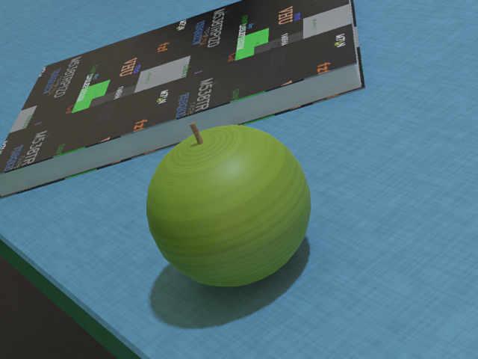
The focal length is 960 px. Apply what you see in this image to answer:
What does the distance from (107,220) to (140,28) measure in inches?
11.42

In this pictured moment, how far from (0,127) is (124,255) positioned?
259 mm

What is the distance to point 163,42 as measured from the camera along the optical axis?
2.251ft

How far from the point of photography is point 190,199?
0.398m

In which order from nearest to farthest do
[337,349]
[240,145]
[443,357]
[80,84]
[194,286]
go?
1. [443,357]
2. [337,349]
3. [240,145]
4. [194,286]
5. [80,84]

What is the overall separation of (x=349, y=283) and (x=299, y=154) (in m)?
0.123

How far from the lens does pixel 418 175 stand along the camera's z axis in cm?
45.9

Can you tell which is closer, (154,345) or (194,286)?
(154,345)

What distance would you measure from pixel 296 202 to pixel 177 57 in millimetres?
268

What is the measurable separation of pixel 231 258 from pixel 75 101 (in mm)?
286

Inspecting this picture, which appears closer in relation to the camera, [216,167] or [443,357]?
[443,357]

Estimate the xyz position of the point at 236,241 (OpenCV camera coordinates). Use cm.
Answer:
(-0.1, 2.6, 39.7)

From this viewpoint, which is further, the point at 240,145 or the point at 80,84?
the point at 80,84

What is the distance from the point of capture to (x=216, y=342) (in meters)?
0.408

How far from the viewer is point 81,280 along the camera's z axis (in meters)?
0.490

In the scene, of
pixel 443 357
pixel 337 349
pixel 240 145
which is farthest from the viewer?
pixel 240 145

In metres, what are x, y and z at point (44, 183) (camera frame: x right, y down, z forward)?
(-0.121, 0.003, 0.600)

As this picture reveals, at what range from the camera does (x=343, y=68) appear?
1.801 feet

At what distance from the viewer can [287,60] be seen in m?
0.581

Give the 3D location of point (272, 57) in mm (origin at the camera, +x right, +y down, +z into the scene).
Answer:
(21, -75, 593)

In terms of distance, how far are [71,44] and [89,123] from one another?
224mm

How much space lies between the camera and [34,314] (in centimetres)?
190.3

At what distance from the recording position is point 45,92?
2.258 ft
